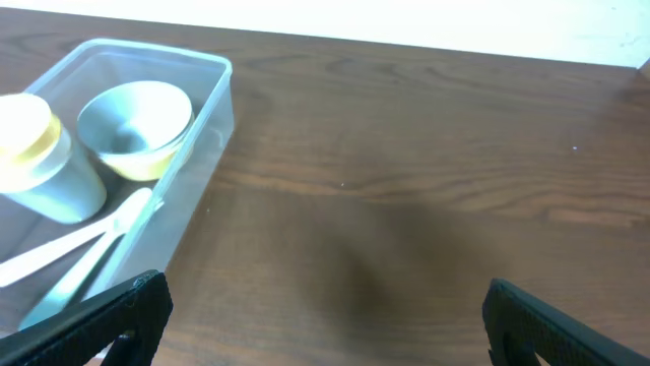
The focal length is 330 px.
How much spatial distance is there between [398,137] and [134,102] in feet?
1.113

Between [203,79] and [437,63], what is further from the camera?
[437,63]

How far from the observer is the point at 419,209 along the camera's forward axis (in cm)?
38.6

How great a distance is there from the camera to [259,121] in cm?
46.0

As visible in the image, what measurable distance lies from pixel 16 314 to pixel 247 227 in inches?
8.61

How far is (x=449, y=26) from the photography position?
560 millimetres

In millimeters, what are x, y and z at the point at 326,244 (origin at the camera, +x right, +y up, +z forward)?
(5, -67, 354)

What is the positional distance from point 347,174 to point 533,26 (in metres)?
0.430

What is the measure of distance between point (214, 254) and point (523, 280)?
32.2 centimetres

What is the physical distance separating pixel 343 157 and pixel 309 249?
0.447 feet

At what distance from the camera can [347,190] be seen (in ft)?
1.303

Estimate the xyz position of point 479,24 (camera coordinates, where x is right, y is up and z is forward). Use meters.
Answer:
(0.267, 0.265, 0.553)

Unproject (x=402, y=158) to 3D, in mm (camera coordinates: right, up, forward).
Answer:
(105, 31, 431)

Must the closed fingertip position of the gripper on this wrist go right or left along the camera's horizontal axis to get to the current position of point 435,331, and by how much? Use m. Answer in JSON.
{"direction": "right", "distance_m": 0.106}

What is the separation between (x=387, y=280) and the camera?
0.334 metres

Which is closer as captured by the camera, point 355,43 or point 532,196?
point 532,196

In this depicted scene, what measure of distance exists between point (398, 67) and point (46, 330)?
56.2 cm

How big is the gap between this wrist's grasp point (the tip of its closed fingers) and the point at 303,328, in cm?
23.2

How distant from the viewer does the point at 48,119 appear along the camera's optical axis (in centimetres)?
27.3

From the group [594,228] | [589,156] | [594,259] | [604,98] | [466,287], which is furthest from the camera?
[604,98]

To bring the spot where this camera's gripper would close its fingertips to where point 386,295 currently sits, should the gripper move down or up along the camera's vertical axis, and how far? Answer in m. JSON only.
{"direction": "down", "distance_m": 0.077}

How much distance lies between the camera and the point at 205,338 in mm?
295

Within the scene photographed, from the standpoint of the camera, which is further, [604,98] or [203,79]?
[604,98]

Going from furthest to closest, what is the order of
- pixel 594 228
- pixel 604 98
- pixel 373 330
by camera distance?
1. pixel 604 98
2. pixel 594 228
3. pixel 373 330

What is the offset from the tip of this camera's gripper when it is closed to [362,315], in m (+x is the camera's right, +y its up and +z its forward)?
(0.038, -0.092, 0.218)

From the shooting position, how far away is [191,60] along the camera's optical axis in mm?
383

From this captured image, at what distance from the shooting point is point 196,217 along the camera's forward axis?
0.367 meters
